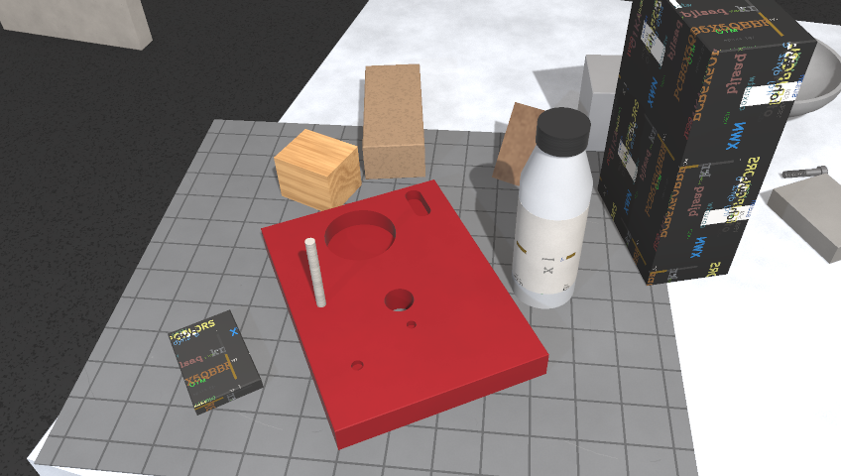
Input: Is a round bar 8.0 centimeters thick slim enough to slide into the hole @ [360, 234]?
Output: No.
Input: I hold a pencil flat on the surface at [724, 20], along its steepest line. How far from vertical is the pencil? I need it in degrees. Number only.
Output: 90
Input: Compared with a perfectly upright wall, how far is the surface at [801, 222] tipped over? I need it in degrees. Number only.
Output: 1
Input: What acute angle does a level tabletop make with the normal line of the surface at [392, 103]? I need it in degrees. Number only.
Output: 90
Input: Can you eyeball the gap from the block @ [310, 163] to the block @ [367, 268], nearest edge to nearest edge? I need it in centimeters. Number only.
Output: 1.4
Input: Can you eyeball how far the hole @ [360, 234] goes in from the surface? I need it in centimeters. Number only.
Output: 1.4
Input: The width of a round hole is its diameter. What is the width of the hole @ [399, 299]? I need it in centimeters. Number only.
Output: 1.9
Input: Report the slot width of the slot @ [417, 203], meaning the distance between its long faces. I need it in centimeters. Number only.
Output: 1.2
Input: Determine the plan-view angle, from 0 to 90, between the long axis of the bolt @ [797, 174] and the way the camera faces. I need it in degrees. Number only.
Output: 86
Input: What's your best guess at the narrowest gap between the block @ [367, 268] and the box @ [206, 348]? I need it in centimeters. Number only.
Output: 3.0
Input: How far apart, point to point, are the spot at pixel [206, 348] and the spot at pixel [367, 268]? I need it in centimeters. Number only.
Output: 11.6
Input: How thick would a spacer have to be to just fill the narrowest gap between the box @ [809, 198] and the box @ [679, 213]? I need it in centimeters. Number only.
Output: 6.2
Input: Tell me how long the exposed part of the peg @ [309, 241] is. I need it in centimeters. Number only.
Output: 5.7
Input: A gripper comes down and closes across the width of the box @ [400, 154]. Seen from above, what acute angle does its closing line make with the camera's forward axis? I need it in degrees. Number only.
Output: 88
